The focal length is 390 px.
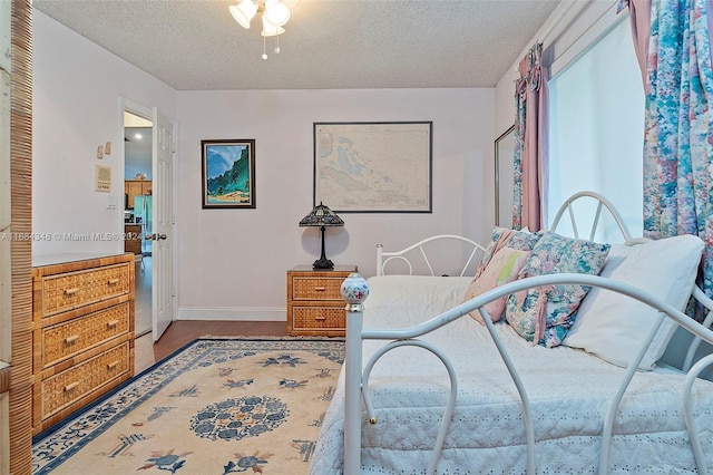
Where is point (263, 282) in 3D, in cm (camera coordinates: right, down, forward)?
(-95, 46, 402)

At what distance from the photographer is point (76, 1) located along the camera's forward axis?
239 centimetres

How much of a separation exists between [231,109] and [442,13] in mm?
2377

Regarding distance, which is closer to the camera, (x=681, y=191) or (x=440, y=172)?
(x=681, y=191)

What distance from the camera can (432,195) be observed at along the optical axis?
12.8 feet

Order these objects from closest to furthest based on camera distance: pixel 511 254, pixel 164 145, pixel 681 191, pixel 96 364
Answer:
pixel 681 191 < pixel 511 254 < pixel 96 364 < pixel 164 145

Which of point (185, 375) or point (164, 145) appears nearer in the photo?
point (185, 375)

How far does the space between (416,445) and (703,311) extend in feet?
3.24

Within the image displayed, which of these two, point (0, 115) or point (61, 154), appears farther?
point (61, 154)

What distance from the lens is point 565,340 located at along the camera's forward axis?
1.35m

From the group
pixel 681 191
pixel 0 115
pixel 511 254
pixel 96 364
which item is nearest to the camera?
pixel 0 115

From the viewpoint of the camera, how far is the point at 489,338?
141 centimetres

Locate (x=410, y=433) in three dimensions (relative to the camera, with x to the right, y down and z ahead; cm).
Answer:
(12, 45, 91)

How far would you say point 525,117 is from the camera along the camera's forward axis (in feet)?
8.84

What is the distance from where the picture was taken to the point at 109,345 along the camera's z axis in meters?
2.31

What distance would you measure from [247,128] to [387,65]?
1561 millimetres

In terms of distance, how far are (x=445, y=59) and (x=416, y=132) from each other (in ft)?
2.68

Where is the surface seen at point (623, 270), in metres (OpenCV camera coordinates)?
(0.87, 0.11, 1.29)

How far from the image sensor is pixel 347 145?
12.9 feet

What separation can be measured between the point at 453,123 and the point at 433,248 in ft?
4.11

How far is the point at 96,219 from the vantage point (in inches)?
116

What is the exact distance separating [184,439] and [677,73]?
2.39 metres

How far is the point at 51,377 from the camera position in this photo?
1924mm
